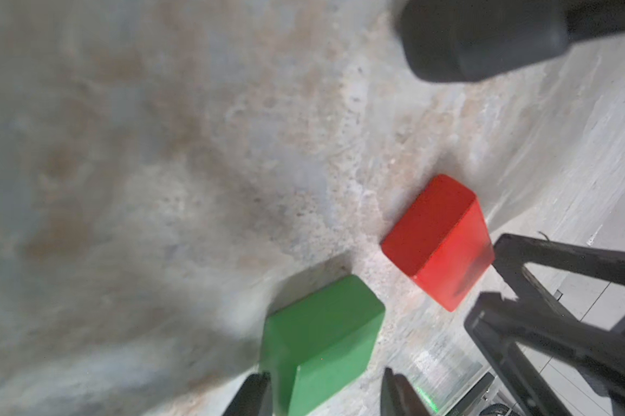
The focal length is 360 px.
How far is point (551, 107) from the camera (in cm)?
14.5
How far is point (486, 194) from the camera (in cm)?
14.9
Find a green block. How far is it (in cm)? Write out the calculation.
Location: (319, 337)
Opposite edges: (273, 376), (378, 299)
Size in the image = sqrt((378 - 273)**2 + (376 - 299)**2) = 130 px
Physical size ~ 3.3 cm
Depth = focal length * physical size / size in the image = 360 * 3.3 / 130 = 9.1 cm
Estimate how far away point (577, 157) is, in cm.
21.7
